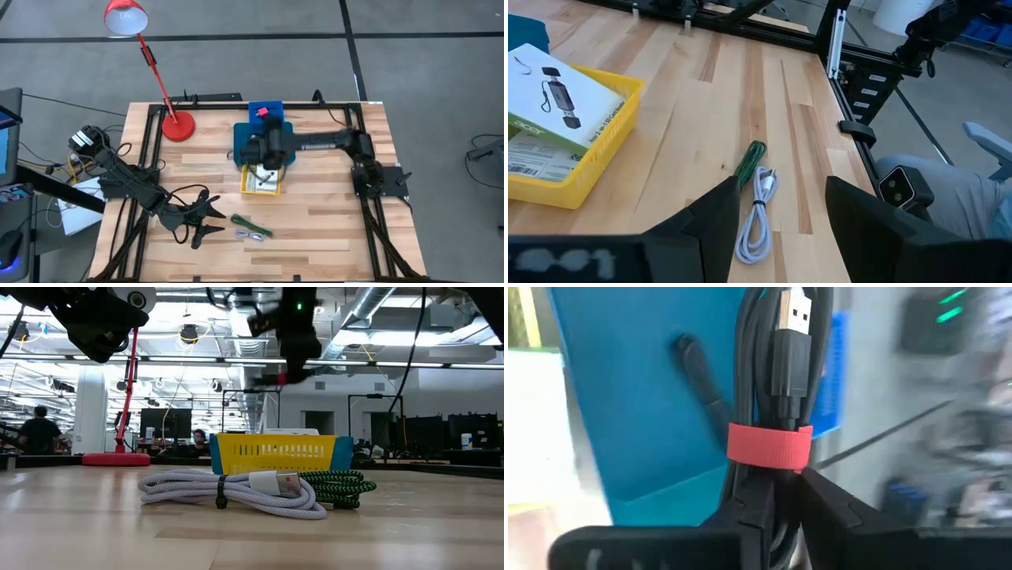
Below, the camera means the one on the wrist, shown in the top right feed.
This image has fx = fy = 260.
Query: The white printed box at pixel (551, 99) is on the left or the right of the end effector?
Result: left
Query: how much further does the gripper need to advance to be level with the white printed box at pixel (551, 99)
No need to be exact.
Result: 5 in
